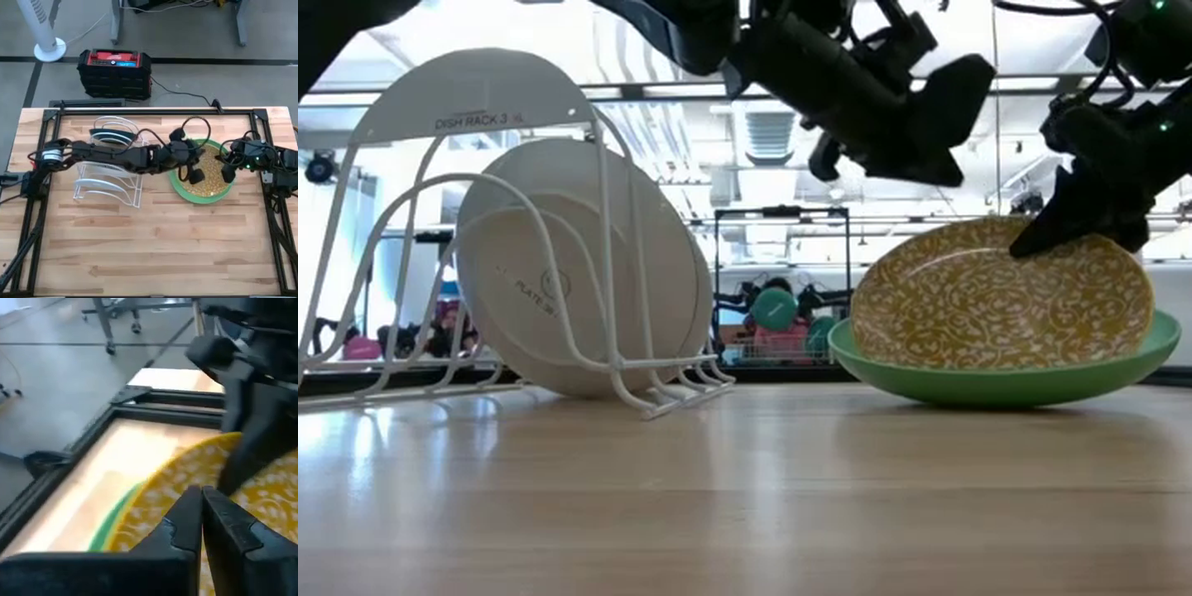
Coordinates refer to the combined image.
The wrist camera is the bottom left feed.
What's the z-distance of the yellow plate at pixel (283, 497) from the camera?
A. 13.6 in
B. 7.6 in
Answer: B
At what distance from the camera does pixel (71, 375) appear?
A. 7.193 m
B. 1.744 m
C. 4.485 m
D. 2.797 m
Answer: D
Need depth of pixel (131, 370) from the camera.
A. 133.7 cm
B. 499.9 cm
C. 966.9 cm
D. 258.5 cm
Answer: D
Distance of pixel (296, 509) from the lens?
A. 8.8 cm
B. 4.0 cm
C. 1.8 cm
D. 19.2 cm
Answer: D
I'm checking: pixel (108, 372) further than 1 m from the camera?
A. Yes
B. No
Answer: A
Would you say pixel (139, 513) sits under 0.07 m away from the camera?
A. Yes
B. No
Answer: B
